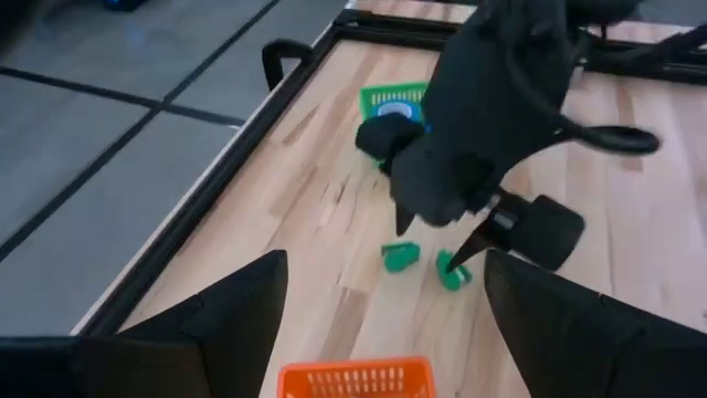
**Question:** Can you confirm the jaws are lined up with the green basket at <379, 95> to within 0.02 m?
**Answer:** no

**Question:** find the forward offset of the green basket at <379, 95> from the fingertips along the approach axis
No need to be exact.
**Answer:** 16 in more.

